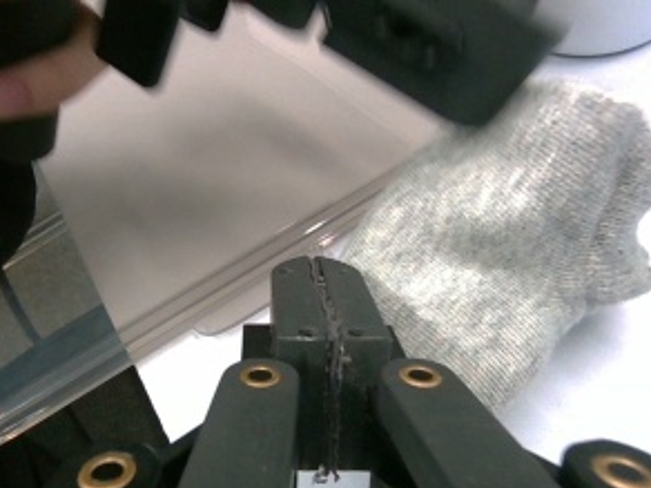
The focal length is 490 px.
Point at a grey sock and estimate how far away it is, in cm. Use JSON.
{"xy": [516, 248], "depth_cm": 9.2}
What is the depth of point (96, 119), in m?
0.233
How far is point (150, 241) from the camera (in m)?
0.169
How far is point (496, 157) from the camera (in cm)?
9.2
